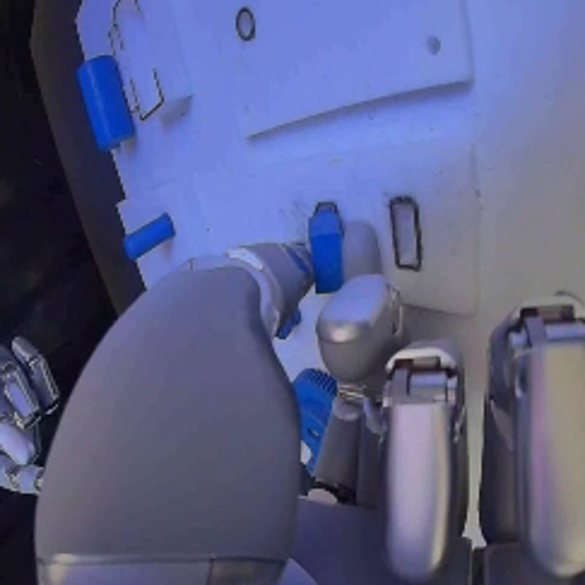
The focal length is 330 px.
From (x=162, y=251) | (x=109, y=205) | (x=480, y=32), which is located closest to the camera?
(x=480, y=32)

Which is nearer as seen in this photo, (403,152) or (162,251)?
(403,152)

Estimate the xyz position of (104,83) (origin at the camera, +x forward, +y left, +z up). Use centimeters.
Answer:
(21.0, 14.3, 12.9)

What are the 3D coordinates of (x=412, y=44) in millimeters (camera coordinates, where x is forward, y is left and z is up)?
(90, -38, 64)

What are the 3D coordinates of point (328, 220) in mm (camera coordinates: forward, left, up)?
(131, -14, 23)

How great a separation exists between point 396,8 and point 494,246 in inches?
2.88

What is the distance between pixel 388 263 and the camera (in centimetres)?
13.0

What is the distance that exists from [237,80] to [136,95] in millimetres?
89

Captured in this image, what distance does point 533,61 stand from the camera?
0.073 metres

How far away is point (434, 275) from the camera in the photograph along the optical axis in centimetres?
11.8

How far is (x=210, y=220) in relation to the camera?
0.217 m

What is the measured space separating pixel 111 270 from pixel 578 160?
54.7 cm

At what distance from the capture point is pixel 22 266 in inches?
27.82

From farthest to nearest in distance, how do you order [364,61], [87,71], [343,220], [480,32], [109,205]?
[109,205] → [87,71] → [343,220] → [364,61] → [480,32]

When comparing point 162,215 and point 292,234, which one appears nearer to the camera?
point 292,234

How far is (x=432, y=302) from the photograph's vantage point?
123 millimetres

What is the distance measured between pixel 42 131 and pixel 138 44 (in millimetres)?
811

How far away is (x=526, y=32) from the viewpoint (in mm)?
71

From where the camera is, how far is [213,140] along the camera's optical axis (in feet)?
0.600

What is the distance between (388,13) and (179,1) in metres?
0.124

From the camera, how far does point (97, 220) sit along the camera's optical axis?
17.22 inches

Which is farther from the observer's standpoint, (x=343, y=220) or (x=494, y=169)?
(x=343, y=220)

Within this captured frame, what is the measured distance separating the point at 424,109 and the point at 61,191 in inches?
38.19
